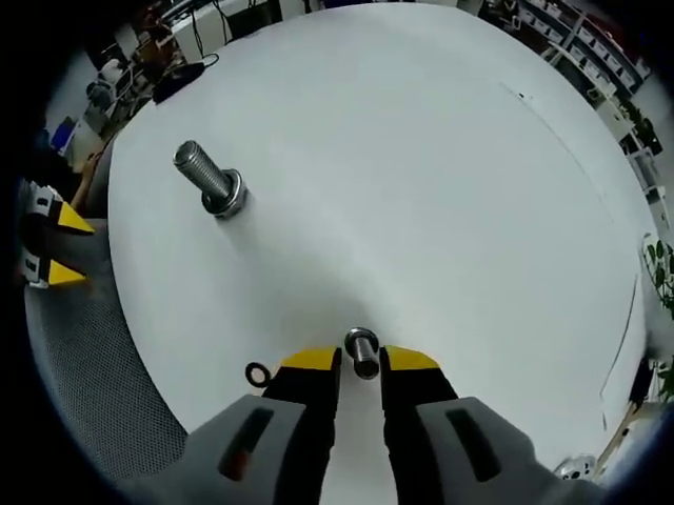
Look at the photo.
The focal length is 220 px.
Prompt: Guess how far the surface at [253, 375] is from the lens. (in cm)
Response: 12.8cm

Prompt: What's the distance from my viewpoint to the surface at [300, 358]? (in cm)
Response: 9.0cm

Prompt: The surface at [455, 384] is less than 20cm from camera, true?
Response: yes

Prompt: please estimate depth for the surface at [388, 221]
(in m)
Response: 0.154m

